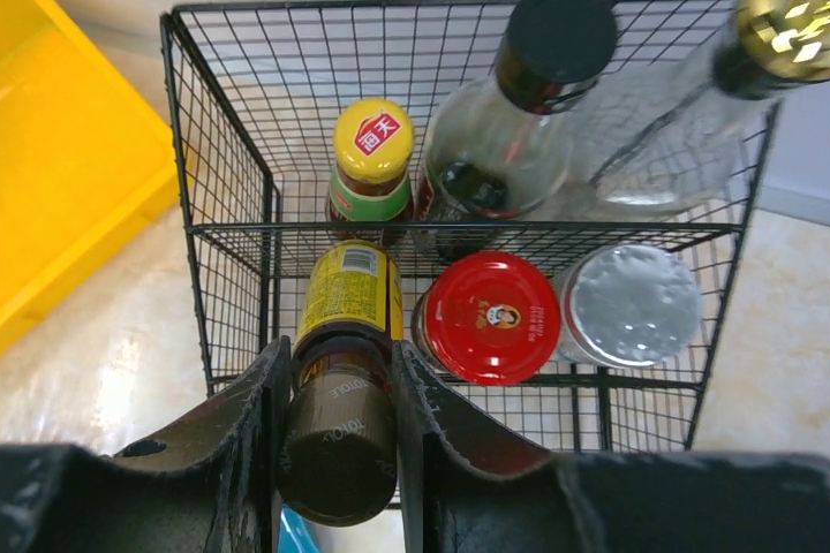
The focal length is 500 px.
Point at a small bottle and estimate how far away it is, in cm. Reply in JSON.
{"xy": [368, 198], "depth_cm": 22.9}
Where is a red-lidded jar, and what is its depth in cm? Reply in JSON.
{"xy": [487, 310], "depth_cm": 24.3}
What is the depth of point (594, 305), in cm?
22.8
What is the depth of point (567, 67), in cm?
14.0
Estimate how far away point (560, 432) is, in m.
0.40
